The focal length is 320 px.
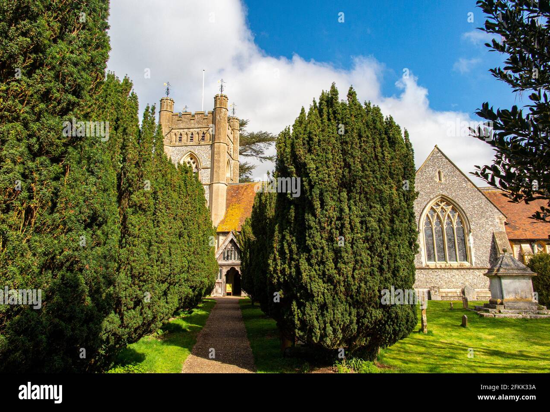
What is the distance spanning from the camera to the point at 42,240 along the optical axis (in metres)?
4.25

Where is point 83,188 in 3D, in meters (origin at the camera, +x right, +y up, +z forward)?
(-2.84, 0.26, 4.82)

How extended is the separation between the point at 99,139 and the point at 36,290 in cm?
248

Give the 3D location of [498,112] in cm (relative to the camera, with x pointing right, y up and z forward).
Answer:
(260, 109, 373)

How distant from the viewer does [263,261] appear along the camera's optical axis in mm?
13277

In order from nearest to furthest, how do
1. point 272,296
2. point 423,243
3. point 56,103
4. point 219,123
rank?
point 56,103 < point 272,296 < point 423,243 < point 219,123

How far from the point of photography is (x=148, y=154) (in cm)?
852

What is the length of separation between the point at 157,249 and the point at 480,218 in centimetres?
2338

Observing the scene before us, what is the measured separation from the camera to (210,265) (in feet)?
70.4

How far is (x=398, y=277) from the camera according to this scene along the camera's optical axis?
7239 millimetres

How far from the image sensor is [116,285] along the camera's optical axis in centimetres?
692

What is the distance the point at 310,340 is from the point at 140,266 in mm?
4276

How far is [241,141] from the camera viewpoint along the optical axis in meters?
48.8

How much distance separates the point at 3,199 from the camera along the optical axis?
3.91 meters

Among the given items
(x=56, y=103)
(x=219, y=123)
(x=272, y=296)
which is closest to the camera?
(x=56, y=103)

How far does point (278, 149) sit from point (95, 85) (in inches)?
172

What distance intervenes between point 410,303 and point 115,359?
21.9 feet

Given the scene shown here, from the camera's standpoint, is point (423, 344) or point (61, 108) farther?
point (423, 344)

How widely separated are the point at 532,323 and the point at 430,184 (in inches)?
523

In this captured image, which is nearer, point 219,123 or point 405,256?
point 405,256

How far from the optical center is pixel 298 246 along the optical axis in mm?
7571

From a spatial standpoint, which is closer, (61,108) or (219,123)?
(61,108)

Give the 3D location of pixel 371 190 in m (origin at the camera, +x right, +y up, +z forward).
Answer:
(2.26, 0.36, 7.54)
